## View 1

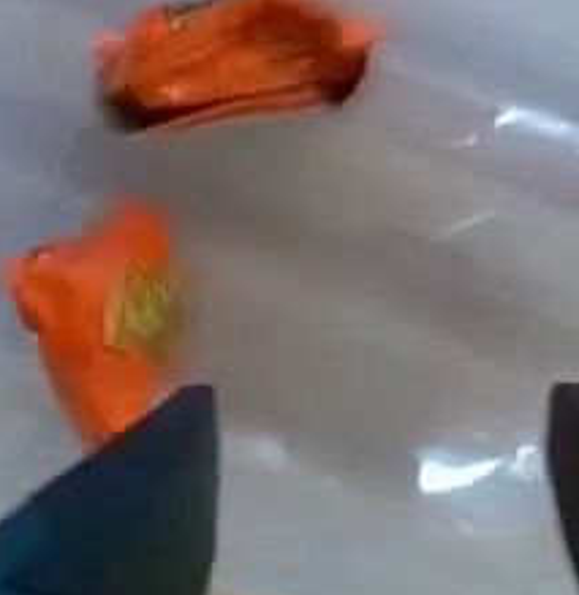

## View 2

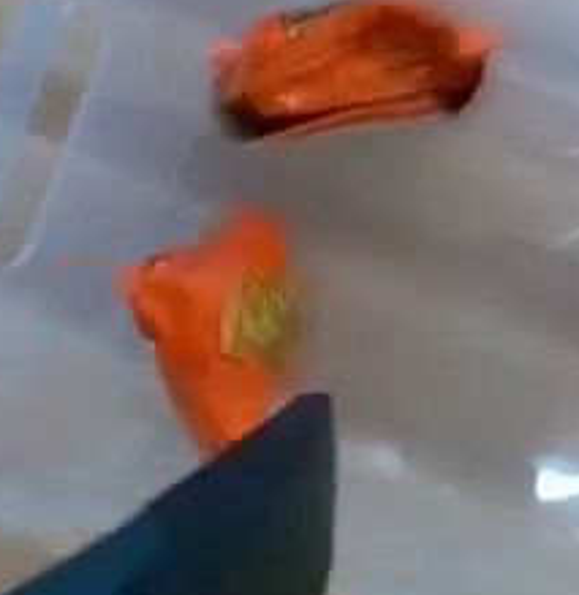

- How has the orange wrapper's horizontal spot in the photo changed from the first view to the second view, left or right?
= right
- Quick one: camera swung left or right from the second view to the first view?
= right
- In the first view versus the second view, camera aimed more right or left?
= right
